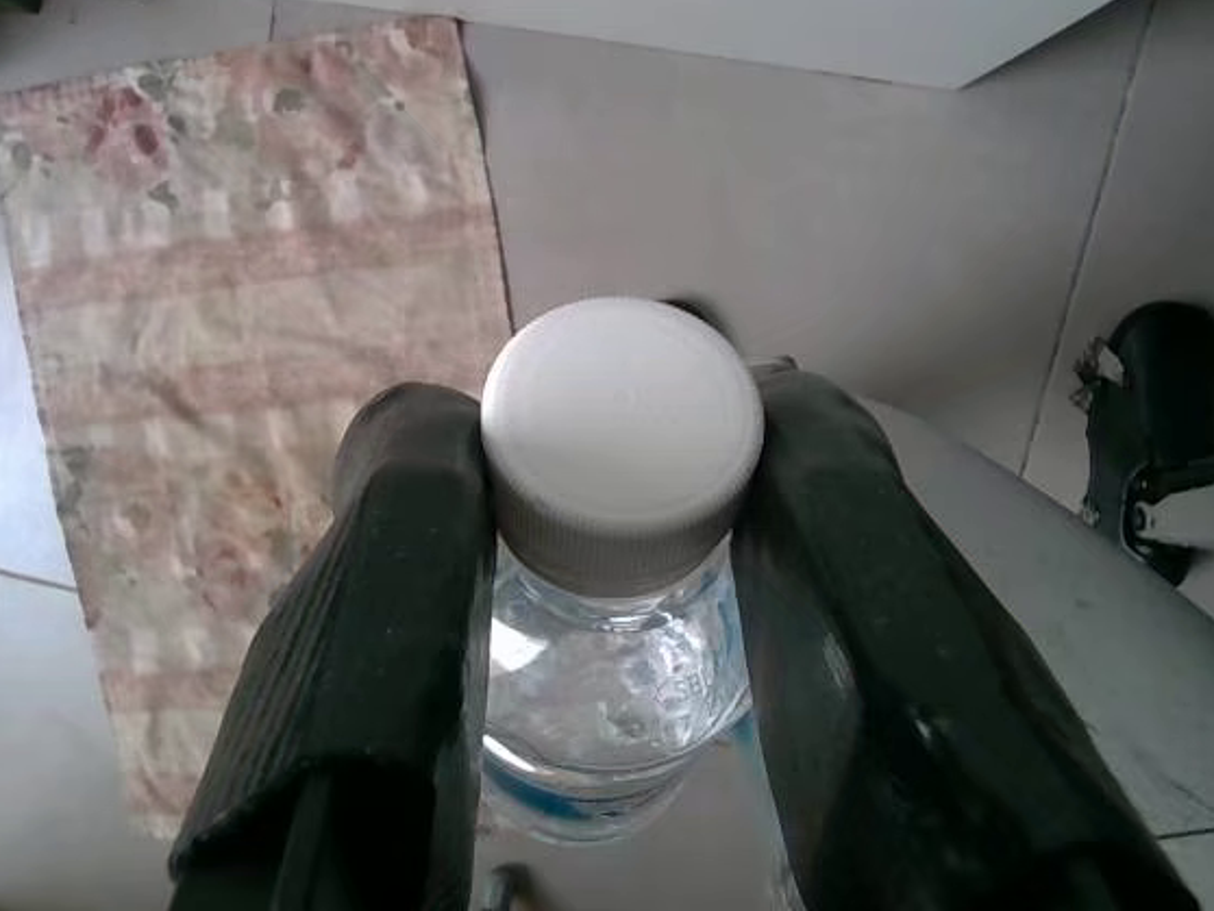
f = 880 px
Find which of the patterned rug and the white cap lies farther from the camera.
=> the patterned rug
